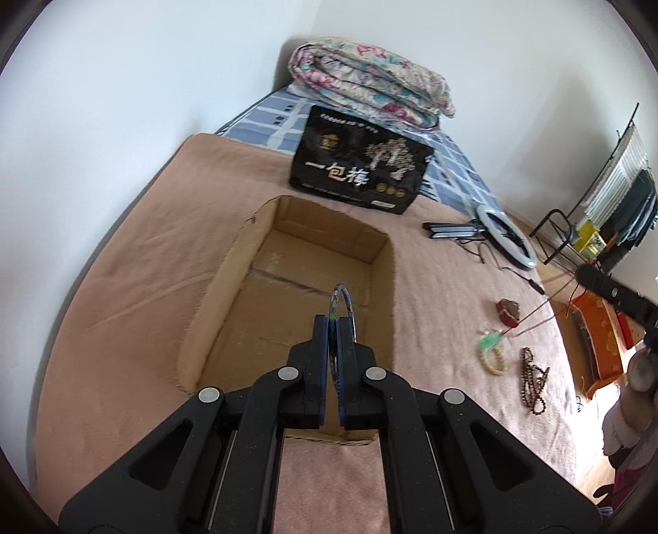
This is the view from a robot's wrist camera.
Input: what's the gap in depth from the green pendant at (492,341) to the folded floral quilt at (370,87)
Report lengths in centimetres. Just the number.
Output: 52.2
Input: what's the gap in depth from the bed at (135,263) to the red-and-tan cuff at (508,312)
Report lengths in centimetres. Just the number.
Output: 14.0
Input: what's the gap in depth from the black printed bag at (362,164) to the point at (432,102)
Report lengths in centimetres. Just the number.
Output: 45.1
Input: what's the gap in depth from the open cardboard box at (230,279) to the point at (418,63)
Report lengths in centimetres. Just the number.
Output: 82.7
